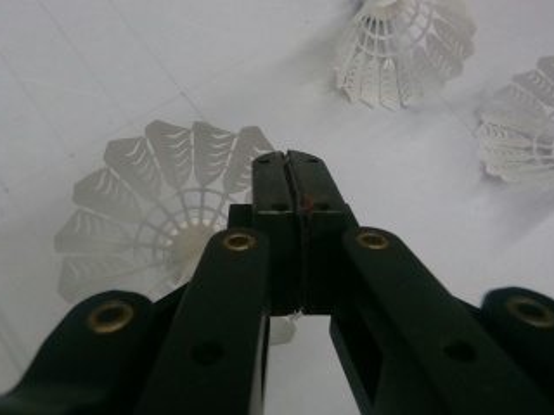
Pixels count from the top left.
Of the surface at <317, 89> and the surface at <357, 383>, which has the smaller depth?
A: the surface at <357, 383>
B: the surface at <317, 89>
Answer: A: the surface at <357, 383>
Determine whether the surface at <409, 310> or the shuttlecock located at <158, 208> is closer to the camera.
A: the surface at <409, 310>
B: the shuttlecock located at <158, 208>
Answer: A: the surface at <409, 310>
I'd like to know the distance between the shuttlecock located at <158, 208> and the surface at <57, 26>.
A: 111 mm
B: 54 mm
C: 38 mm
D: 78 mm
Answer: A: 111 mm
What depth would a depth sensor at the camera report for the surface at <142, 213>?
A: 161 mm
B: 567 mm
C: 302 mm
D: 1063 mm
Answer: A: 161 mm
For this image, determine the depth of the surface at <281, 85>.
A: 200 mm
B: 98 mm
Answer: A: 200 mm
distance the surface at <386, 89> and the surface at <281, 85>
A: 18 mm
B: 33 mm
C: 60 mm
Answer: C: 60 mm
